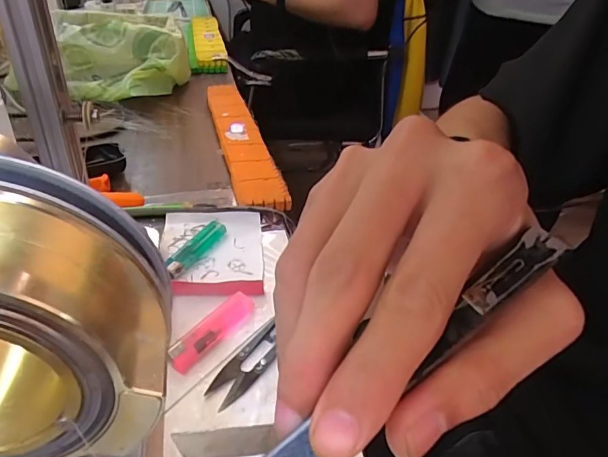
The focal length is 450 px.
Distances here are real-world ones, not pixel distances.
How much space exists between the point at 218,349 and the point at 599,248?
263 mm

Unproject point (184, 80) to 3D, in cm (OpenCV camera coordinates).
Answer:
(-20.5, -25.3, 73.1)

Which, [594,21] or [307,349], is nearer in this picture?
[307,349]

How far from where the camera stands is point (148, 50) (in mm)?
654

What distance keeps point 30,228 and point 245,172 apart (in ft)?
1.29

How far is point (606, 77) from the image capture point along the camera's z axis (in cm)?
29.1

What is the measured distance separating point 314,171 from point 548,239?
5.580ft

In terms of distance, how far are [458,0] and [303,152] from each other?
0.72 metres

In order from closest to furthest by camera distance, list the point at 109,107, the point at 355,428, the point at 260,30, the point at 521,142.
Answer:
the point at 355,428
the point at 521,142
the point at 109,107
the point at 260,30

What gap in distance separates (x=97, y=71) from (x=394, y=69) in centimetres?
68.4

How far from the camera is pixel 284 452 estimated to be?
12.2 centimetres

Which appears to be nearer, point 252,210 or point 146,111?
point 252,210

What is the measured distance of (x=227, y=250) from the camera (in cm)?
41.3

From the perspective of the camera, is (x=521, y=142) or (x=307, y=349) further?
(x=521, y=142)

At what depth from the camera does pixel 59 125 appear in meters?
0.29

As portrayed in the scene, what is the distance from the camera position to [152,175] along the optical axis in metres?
0.51

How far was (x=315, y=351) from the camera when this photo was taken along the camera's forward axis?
12.4 centimetres

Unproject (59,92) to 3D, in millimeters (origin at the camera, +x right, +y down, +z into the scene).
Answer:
(-165, -92, 278)

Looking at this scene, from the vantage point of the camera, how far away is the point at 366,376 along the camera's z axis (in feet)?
0.38

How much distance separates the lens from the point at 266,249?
42.8 cm

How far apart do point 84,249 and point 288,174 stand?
1.59m

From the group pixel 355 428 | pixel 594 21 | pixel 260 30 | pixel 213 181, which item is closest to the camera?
pixel 355 428

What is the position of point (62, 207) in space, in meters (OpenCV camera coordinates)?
(-0.070, -0.006, 0.122)
